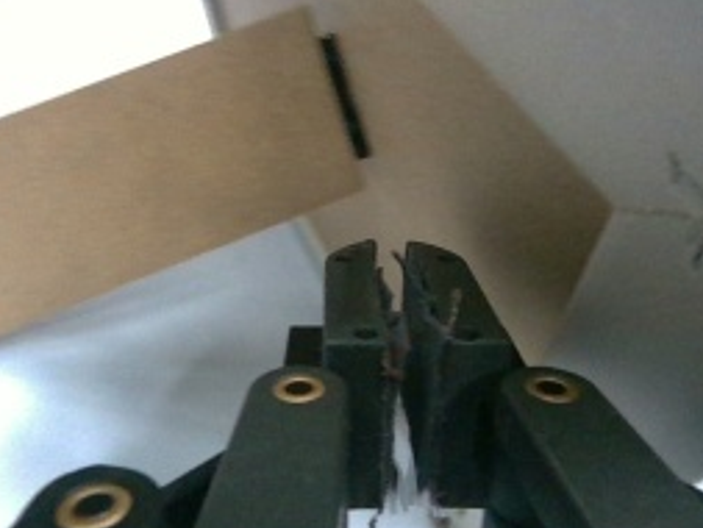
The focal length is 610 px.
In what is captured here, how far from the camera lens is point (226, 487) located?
56 millimetres

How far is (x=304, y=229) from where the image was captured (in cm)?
27.5

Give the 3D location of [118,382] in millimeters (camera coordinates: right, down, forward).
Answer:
(-81, 41, 207)

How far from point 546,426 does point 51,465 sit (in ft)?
0.555

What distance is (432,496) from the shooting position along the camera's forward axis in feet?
0.281

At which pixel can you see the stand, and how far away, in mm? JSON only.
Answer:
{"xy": [65, 204], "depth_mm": 167}

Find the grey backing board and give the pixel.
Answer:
(646, 179)

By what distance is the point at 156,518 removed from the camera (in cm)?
5.5

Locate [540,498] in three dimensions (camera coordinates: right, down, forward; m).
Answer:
(0.019, 0.024, 0.061)

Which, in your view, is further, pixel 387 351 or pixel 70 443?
pixel 70 443

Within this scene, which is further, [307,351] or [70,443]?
[70,443]

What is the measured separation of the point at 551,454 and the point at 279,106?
0.132 metres

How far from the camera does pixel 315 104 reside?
172 millimetres

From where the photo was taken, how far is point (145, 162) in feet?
0.545

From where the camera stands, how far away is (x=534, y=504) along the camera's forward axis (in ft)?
0.204

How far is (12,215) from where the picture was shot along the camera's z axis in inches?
6.49

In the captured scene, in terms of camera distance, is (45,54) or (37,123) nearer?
(37,123)

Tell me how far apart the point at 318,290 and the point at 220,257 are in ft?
0.144

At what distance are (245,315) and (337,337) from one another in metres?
0.164
